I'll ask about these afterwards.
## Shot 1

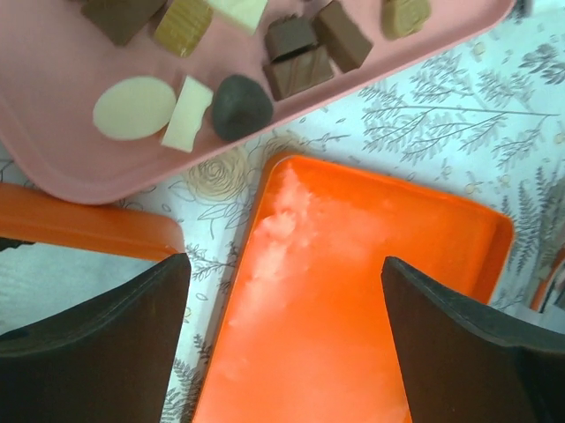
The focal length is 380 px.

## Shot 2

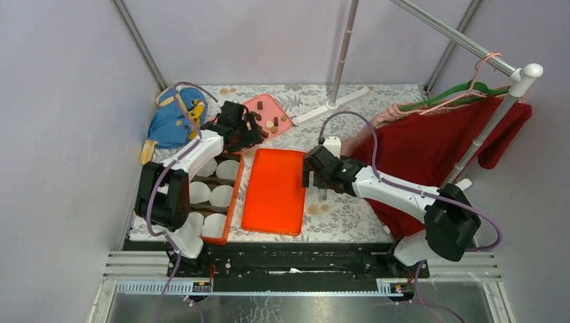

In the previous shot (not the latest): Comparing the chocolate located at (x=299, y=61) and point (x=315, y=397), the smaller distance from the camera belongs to the chocolate located at (x=299, y=61).
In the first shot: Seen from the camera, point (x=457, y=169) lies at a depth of 0.271 m.
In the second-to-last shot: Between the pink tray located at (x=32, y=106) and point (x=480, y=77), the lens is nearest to the pink tray located at (x=32, y=106).
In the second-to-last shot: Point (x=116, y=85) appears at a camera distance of 0.181 m.
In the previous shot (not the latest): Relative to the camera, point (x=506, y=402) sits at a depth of 0.065 m.
